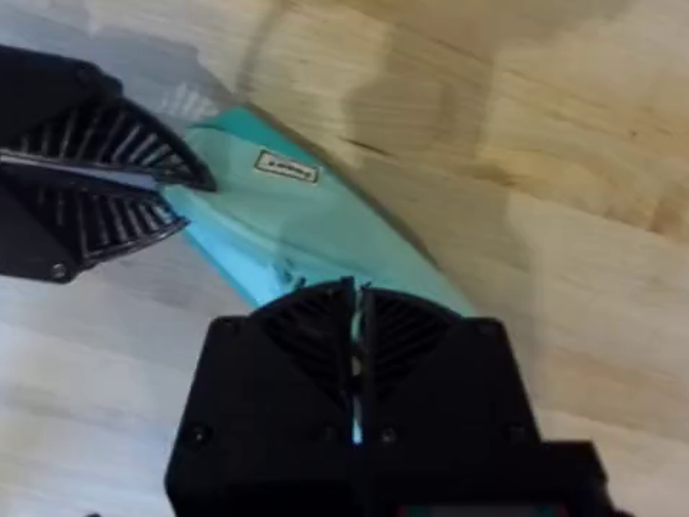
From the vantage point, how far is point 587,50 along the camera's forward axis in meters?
0.289

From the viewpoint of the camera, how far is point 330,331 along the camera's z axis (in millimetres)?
153

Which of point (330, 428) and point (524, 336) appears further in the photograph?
point (524, 336)

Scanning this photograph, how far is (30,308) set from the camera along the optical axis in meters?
0.351

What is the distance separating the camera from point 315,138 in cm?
30.9

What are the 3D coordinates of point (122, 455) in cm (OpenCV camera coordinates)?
(-16.3, 14.6, 39.1)

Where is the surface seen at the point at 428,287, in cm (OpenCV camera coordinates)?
(4.1, 1.4, 25.5)

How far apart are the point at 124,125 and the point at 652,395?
37.1 cm

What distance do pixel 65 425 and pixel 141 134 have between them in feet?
0.862

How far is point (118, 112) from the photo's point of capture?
21.6 cm

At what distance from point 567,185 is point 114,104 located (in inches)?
9.86

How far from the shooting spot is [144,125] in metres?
0.222

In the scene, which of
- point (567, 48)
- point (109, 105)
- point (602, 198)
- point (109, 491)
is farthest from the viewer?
point (109, 491)

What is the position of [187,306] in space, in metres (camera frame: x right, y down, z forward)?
(-0.103, 0.032, 0.347)

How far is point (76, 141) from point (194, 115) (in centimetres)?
10.0

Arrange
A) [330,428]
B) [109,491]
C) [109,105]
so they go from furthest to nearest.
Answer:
[109,491] → [109,105] → [330,428]

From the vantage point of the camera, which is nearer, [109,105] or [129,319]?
[109,105]

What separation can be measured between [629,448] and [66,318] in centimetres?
40.5

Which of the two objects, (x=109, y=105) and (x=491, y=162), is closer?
(x=109, y=105)

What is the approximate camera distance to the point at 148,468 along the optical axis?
395 millimetres

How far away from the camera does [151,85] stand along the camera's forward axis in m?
0.300

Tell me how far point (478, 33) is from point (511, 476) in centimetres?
25.5

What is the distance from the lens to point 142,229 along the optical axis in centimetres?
23.3
